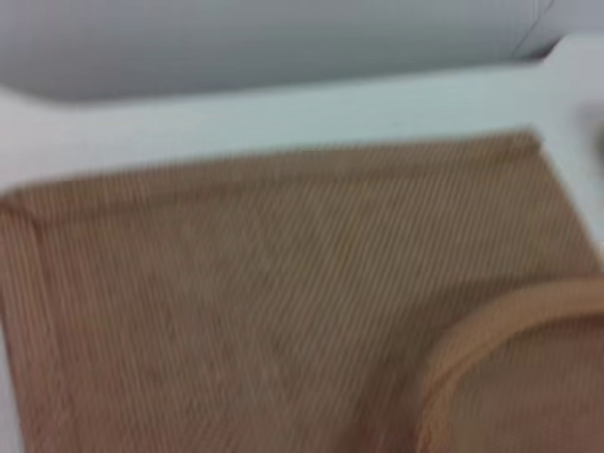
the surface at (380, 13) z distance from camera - 326 mm
